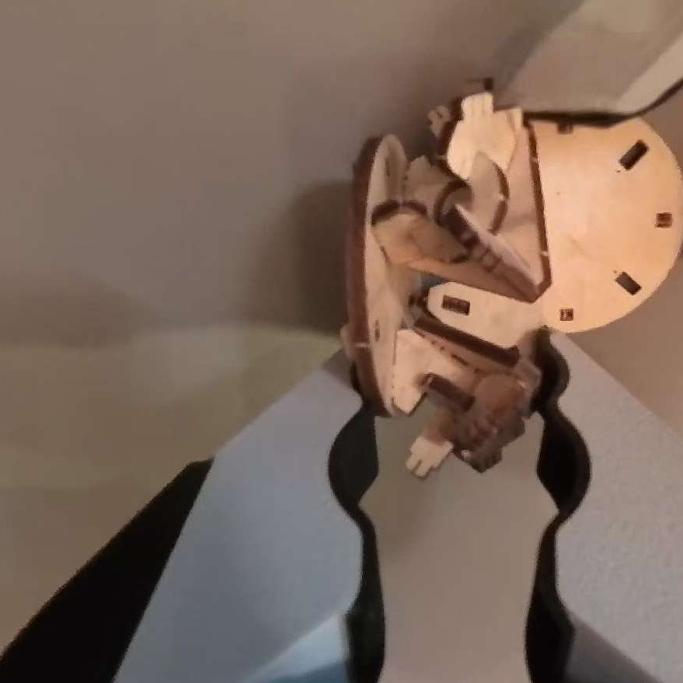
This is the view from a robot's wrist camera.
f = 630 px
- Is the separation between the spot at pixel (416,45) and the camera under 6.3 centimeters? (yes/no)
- no
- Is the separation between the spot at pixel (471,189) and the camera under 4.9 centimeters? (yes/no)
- no
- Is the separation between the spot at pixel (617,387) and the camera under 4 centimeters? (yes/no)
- no
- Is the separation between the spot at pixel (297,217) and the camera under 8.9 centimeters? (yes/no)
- no
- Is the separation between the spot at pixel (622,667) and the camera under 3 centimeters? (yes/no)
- no
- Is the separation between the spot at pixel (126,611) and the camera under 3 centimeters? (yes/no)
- no
